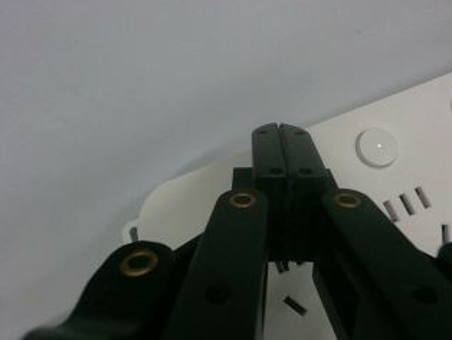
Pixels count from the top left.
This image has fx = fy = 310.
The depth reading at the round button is 11.5 cm.
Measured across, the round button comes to 1.6 cm.
